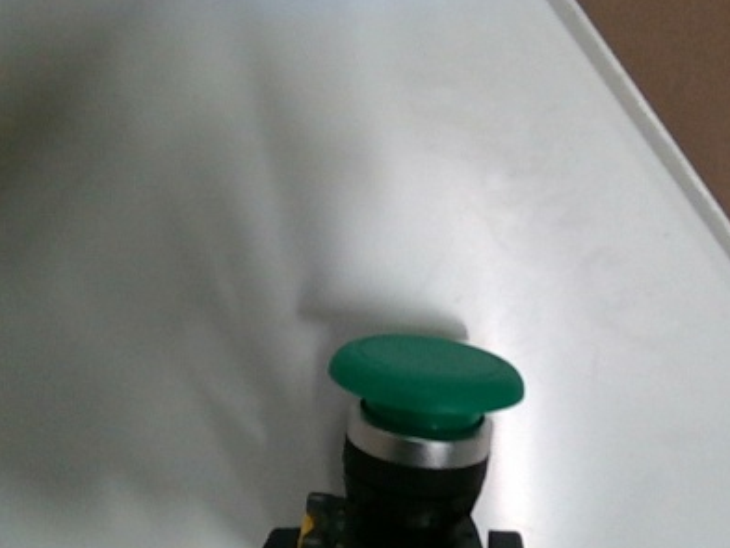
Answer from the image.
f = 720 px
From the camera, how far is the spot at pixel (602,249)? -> 17.0 centimeters
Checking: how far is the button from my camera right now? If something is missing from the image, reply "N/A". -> 13.4 centimeters
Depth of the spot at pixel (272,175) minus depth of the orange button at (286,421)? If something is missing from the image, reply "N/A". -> N/A
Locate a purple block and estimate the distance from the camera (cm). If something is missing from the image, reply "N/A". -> N/A
